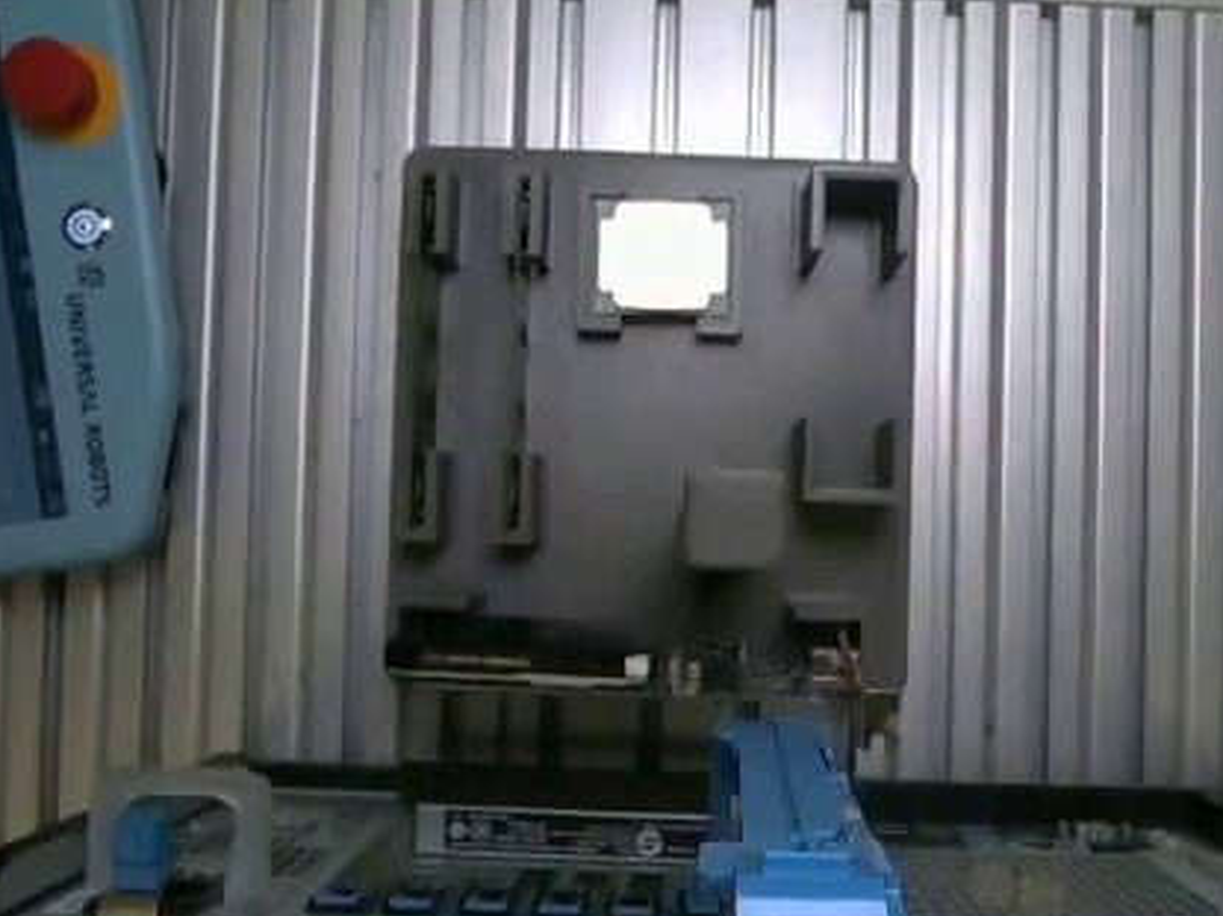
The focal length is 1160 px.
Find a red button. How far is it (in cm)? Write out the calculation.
Location: (48, 83)
Endpoints: (50, 39), (50, 134)
Apparent size = 134 - 39 = 95 px
Real size ≈ 3.2 cm
Distance = focal length × real size / apparent size = 1160 × 3.2 / 95 = 39.1 cm
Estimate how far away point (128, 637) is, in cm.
45.6
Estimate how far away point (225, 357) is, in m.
0.46
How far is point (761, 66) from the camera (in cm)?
47.4
